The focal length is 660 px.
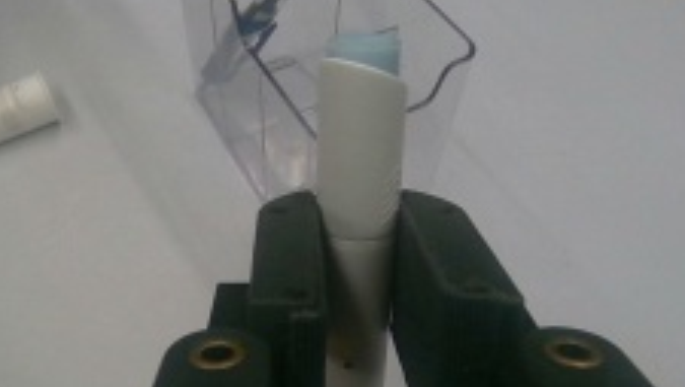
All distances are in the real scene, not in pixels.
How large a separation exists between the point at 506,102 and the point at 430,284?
11.28 inches

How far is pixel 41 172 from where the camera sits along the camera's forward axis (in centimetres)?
29.9

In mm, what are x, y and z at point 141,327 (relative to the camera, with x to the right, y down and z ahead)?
(-81, 54, 257)

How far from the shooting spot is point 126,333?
255 millimetres

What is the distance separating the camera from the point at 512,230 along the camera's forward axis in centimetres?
30.2

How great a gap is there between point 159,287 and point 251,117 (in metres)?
0.08

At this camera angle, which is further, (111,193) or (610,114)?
(610,114)

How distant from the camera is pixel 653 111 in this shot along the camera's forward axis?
0.35 metres

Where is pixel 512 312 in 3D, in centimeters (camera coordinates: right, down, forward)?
(1.9, 1.3, 7.5)

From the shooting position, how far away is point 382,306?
9.9 centimetres

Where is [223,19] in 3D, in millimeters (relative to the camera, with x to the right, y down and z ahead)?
(-45, -65, 246)

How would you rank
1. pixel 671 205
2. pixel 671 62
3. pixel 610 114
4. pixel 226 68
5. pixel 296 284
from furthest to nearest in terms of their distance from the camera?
pixel 671 62 > pixel 610 114 > pixel 671 205 > pixel 226 68 > pixel 296 284

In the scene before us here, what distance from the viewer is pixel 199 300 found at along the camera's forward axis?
26.7 cm

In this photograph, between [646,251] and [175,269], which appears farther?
[646,251]

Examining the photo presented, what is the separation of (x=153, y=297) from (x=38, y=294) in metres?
0.05

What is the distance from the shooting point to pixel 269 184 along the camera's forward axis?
0.909 ft

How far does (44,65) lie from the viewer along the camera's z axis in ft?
1.12

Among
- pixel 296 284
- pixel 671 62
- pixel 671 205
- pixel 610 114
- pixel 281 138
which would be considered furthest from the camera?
pixel 671 62

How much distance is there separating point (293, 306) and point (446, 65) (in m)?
0.18

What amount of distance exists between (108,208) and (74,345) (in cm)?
6.6

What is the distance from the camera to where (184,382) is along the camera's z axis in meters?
0.06

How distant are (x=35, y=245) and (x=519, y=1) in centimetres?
30.1

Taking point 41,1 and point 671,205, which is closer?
point 671,205
